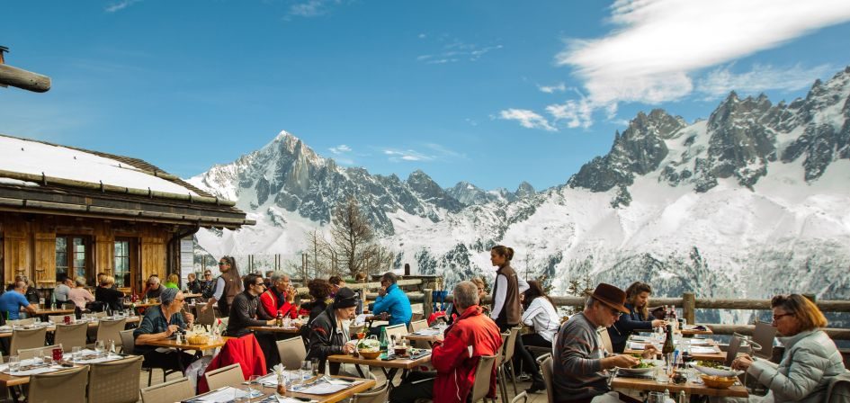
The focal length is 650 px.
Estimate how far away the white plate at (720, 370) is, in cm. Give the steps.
Opposite edges: (690, 365), (741, 373)
Actual size ≈ 33.1 cm
Size in pixels = sqrt((741 - 690)^2 + (373 - 365)^2) = 52 px
Depth = focal length * actual size / size in pixels = 650 * 33.1 / 52 = 413.8 cm
